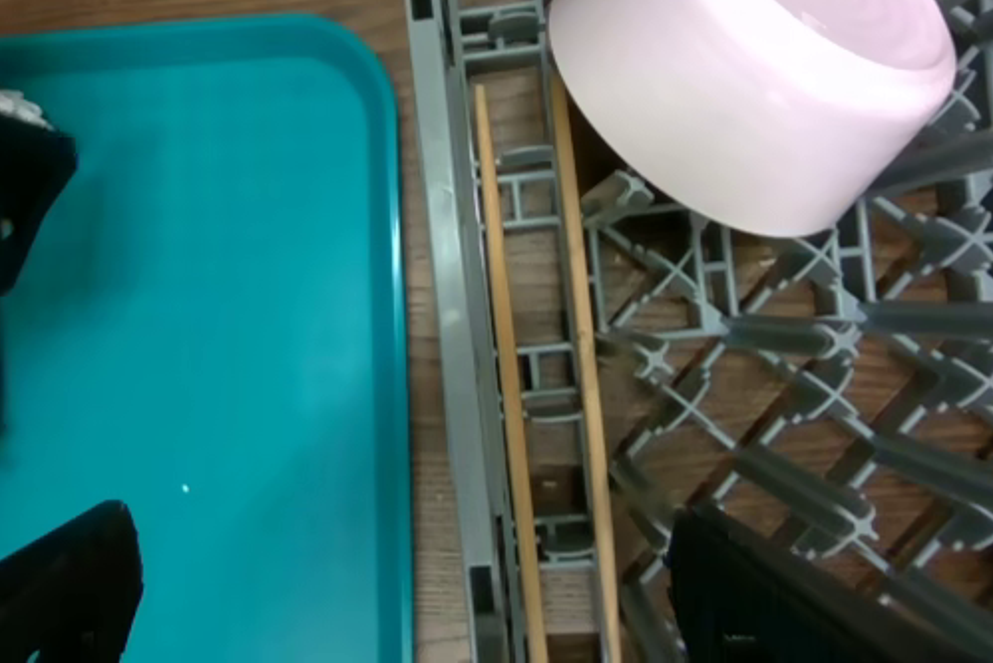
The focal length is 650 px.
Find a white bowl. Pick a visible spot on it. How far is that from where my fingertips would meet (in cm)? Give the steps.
Where the fingertips would meet: pixel (402, 539), depth ~ 9.5 cm
White bowl: pixel (757, 56), depth ~ 15.7 cm
Ahead = object depth - fingertip depth = 15.7 - 9.5 = 6.2 cm
Right of the fingertips ~ 8.7 cm
Down from the fingertips ~ -9.5 cm
Total distance = sqrt(ahead**2 + right**2 + down**2) = sqrt(6.2**2 + 8.7**2 + (-9.5)**2) = 14.3 cm
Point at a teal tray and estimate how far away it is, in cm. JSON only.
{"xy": [203, 311], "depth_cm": 29.9}
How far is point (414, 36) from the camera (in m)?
0.187
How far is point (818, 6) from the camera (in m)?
0.160
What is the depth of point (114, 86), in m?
0.305
